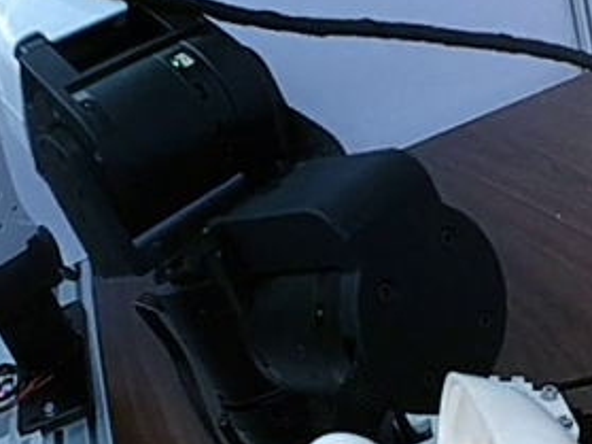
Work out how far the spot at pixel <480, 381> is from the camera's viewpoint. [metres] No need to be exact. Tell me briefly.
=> 0.09 m from the camera.
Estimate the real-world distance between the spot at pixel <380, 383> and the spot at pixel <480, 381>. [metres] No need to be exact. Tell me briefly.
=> Estimated: 0.08 m.
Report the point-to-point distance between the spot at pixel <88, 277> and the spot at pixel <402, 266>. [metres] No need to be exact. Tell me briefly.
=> About 0.67 m apart.
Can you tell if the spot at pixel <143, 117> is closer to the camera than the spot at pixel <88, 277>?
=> Yep
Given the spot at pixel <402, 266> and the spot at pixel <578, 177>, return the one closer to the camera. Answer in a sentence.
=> It looks like the spot at pixel <402, 266> is nearer.
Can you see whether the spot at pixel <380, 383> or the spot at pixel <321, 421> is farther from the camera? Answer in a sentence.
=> The farther one is the spot at pixel <321, 421>.
